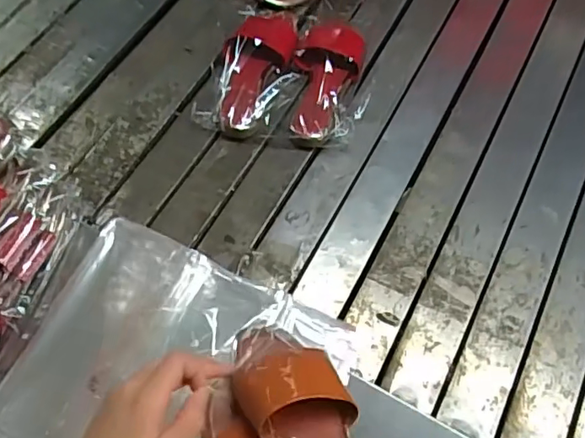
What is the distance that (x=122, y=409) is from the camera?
0.38m

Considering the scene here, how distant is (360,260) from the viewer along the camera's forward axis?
2.189 ft

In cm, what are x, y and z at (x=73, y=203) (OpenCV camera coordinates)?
(-25.7, -1.8, 64.3)

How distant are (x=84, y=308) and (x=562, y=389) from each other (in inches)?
20.93

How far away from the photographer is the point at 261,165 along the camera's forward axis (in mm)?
727

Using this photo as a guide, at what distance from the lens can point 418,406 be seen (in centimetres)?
58.5

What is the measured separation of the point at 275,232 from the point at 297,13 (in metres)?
0.38

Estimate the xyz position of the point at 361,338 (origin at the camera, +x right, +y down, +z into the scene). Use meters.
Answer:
(0.078, 0.135, 0.623)

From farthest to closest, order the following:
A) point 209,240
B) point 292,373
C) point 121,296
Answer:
1. point 209,240
2. point 121,296
3. point 292,373

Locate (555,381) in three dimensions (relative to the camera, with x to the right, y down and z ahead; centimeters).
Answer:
(28.7, 17.9, 60.0)

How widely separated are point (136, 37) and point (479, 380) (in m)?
0.67

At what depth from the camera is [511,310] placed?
637mm

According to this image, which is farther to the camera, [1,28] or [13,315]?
[1,28]

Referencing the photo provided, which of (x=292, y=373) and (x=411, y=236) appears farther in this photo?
(x=411, y=236)

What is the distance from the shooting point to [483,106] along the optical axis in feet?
2.56

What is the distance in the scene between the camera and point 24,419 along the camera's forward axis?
55.5 cm

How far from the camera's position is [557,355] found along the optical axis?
0.61 meters

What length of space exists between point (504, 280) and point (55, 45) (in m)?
0.72

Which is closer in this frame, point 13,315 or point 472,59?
point 13,315

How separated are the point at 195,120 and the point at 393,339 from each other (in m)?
0.39

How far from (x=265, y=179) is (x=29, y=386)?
359 mm

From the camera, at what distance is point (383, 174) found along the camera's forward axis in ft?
2.35

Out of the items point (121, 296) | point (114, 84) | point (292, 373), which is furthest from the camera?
point (114, 84)
